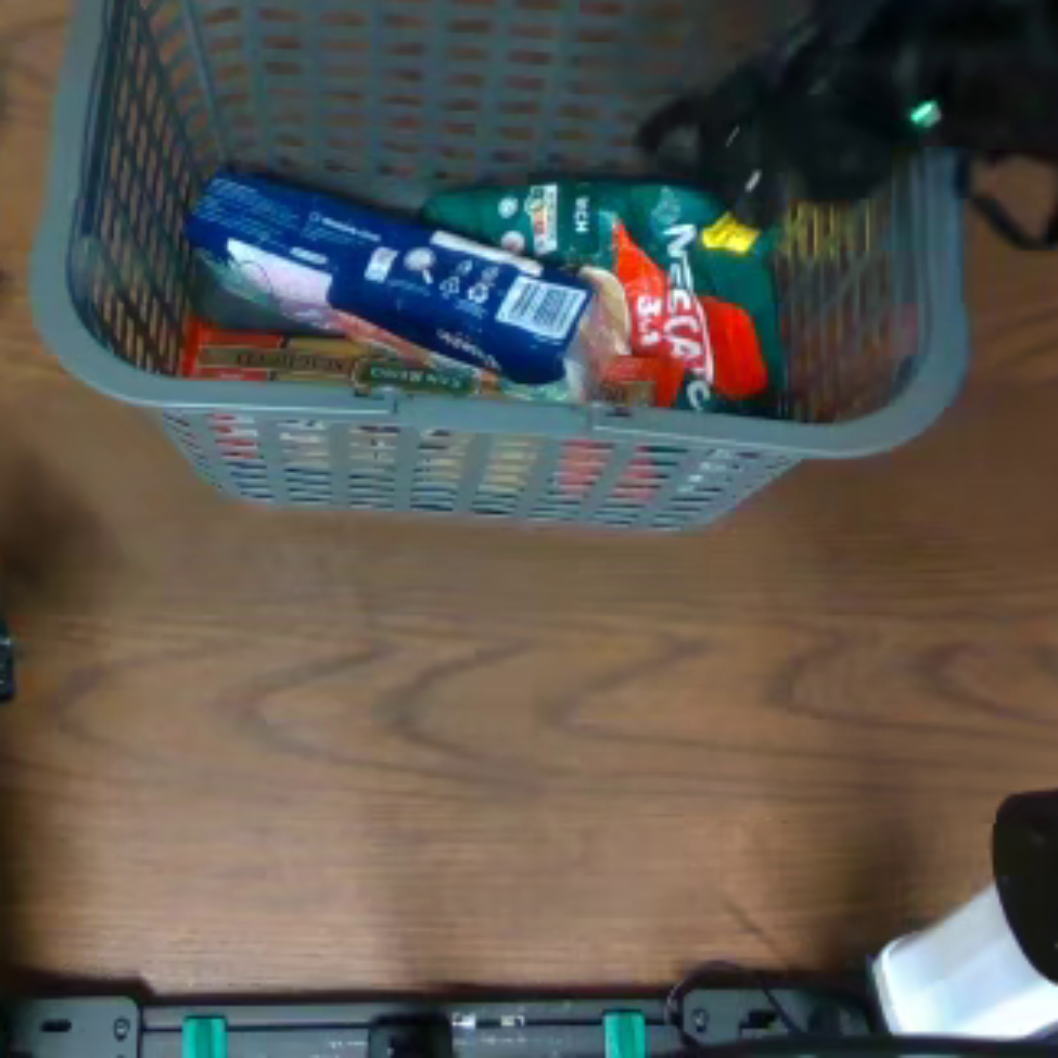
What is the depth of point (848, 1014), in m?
0.709
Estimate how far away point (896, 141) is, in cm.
54.2
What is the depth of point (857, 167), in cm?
55.7
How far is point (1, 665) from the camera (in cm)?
72.1
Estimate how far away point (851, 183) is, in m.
0.558
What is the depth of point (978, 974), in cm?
59.2
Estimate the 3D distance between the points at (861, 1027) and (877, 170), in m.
0.405
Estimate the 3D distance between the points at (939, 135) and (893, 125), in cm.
2.1
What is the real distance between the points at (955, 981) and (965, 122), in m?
0.352
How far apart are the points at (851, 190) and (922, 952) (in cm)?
33.2
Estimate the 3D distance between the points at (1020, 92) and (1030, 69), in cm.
0.8
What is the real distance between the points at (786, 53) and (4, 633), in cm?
43.1
